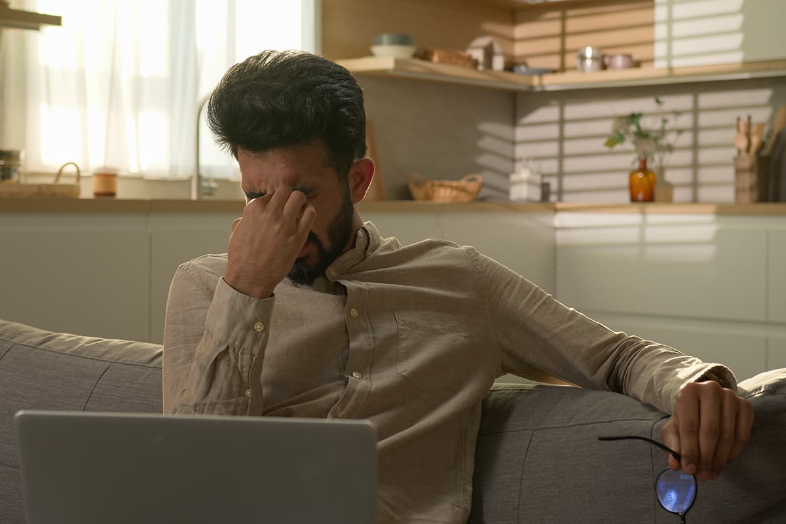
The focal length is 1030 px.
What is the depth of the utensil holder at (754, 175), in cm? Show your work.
Endpoints: (752, 154), (752, 203)
Real size: about 23.9 cm
Size in the image = 203 - 154 = 49 px
Distance = focal length * real size / size in the image = 1030 * 23.9 / 49 = 502.4 cm
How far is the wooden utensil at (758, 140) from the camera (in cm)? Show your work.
Endpoints: (759, 123), (754, 154)
Real size: about 15.6 cm
Size in the image = sqrt((759 - 754)^2 + (154 - 123)^2) = 31 px
Distance = focal length * real size / size in the image = 1030 * 15.6 / 31 = 518.3 cm
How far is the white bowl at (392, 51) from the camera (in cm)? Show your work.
Endpoints: (370, 50), (414, 52)
Real size: about 20.9 cm
Size in the image = sqrt((414 - 370)^2 + (52 - 50)^2) = 44 px
Distance = focal length * real size / size in the image = 1030 * 20.9 / 44 = 489.2 cm
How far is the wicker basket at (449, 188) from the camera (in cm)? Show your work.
Endpoints: (407, 186), (482, 185)
Real size: about 35.5 cm
Size in the image = sqrt((482 - 407)^2 + (186 - 185)^2) = 75 px
Distance = focal length * real size / size in the image = 1030 * 35.5 / 75 = 487.5 cm
